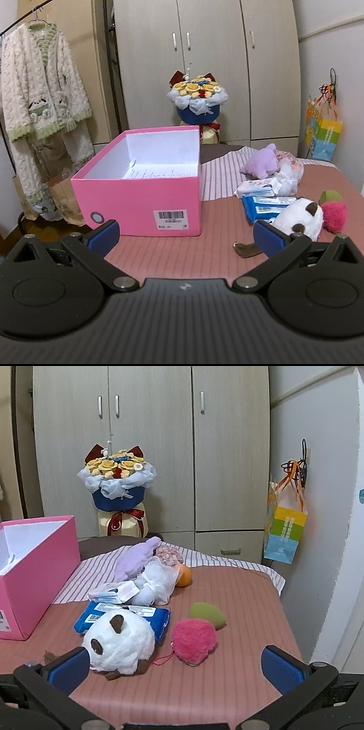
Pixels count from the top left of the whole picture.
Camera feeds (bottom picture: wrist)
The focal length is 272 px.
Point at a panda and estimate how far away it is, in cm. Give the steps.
Position in the image: (118, 644)
Edge pixels: (94, 622), (138, 663)
Apparent size = √((138 - 94)² + (663 - 622)²) = 60 px
Physical size ≈ 6.7 cm
Distance = focal length × physical size / apparent size = 272 × 6.7 / 60 = 30.4 cm
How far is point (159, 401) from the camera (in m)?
0.935
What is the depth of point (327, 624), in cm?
71.7
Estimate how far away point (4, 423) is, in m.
0.967
